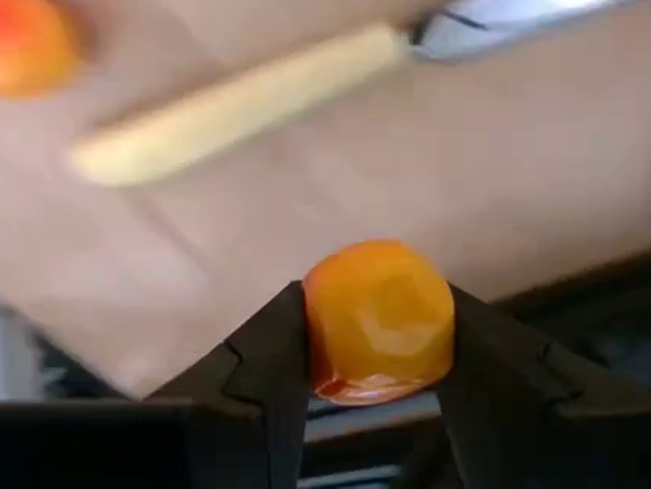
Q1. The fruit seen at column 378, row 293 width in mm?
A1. 24 mm.

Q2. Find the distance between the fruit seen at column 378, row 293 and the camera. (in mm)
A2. 82 mm.

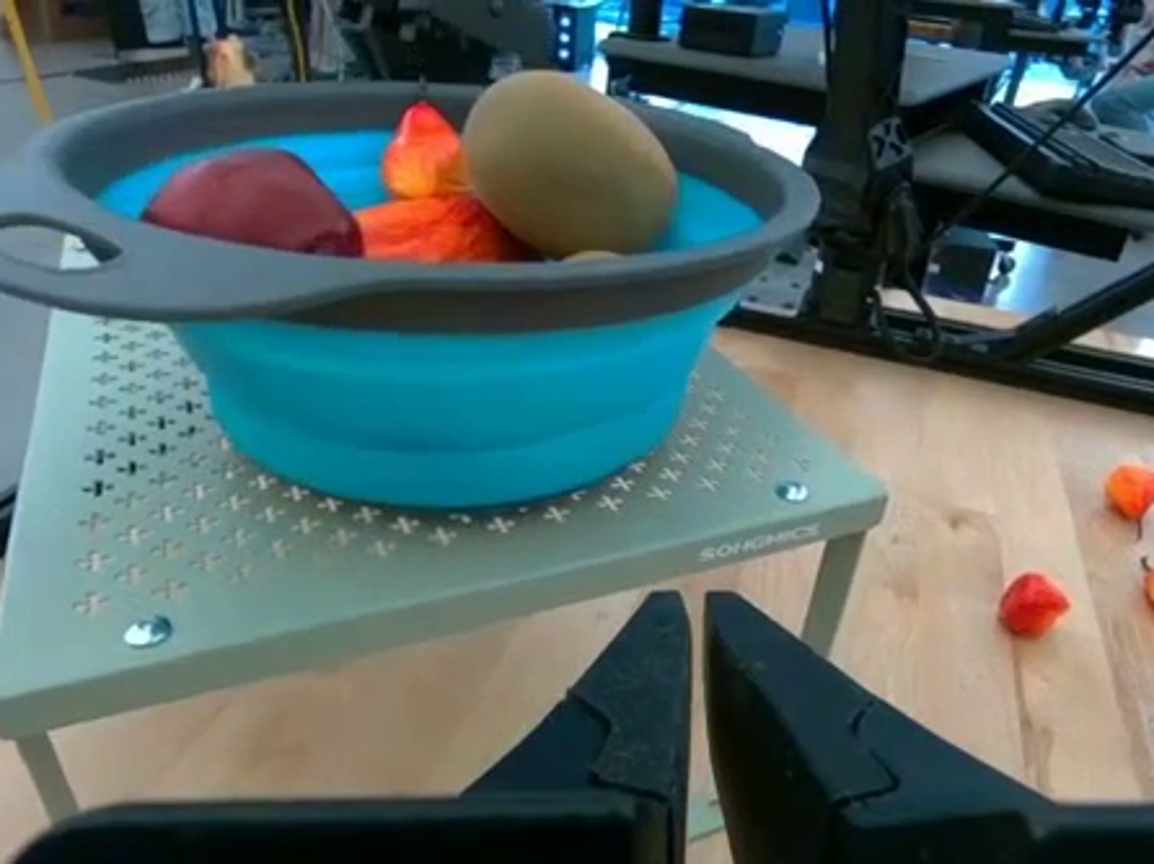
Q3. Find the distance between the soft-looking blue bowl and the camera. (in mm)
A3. 171 mm.

